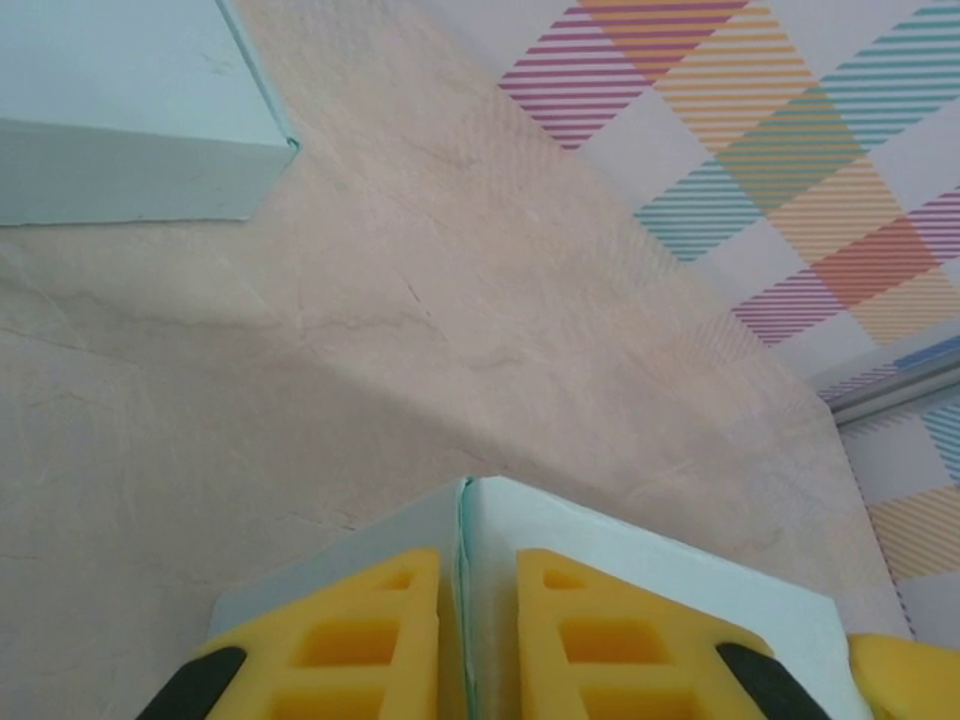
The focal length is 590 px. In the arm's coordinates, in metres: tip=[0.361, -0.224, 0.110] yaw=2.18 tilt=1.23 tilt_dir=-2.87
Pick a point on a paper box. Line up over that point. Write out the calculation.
Paper box: at (141, 113)
Where the gripper would land: (476, 584)
Offset right in the picture ≈ -0.071 m
Offset up in the picture ≈ 0.123 m
Picture right, in the arm's axes = (cos(yaw), sin(yaw)) = (cos(2.18), sin(2.18)) = (-0.572, 0.820)
Picture up, in the arm's axes = (-sin(yaw), cos(yaw)) = (-0.820, -0.572)
Move = offset right × picture right + offset up × picture up = -0.071 × (-0.572, 0.820) + 0.123 × (-0.820, -0.572) = (-0.060, -0.129) m
Goal = tip + move = (0.361, -0.224) + (-0.060, -0.129) = (0.301, -0.353) m
Length of the move = √((-0.060)² + (-0.129)²) = 0.142 m
Lined up already (within 0.02 m)? 0.142 ≥ 0.02, so no
